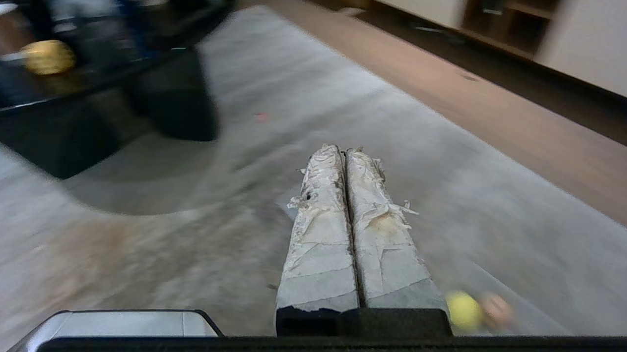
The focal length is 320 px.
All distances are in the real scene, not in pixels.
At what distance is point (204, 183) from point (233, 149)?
0.525 ft

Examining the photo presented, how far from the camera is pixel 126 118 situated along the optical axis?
1.264 metres

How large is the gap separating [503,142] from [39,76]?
1215mm

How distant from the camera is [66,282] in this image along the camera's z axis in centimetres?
81.0

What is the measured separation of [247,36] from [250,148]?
0.882 metres

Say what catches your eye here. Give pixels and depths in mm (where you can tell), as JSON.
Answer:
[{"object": "beige die", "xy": [497, 310], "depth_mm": 662}, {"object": "clear box", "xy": [491, 277]}, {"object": "tennis ball", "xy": [463, 310], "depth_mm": 668}]

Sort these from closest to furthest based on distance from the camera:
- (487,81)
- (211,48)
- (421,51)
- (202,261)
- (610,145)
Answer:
1. (202,261)
2. (610,145)
3. (487,81)
4. (421,51)
5. (211,48)

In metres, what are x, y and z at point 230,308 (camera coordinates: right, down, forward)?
(-0.190, 0.305, 0.724)

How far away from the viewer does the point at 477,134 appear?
102.2cm

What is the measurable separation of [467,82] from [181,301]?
1206 mm

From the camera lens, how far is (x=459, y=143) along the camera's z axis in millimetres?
997

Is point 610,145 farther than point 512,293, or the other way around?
point 610,145

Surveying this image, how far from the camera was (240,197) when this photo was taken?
0.933 metres

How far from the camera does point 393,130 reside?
1068 mm

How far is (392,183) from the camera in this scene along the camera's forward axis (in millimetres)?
918

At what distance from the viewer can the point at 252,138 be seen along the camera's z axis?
3.629 feet

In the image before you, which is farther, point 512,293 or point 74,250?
point 74,250

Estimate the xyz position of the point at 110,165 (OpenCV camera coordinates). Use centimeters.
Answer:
(-70.1, -3.6, 109.0)
